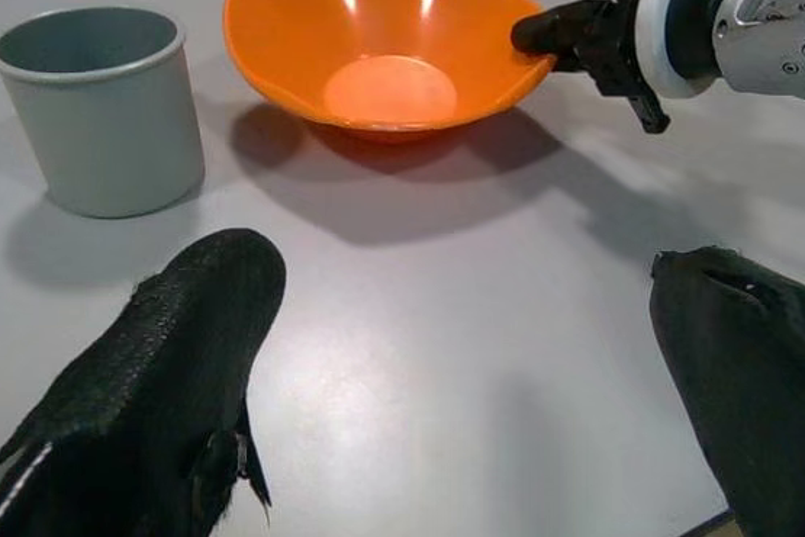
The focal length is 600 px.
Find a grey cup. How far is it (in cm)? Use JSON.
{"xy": [97, 102], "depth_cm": 24.6}
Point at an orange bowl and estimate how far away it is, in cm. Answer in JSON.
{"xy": [383, 39], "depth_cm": 41.8}
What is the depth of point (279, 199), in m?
0.312
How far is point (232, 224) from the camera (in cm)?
29.5
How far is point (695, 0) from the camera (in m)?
0.254
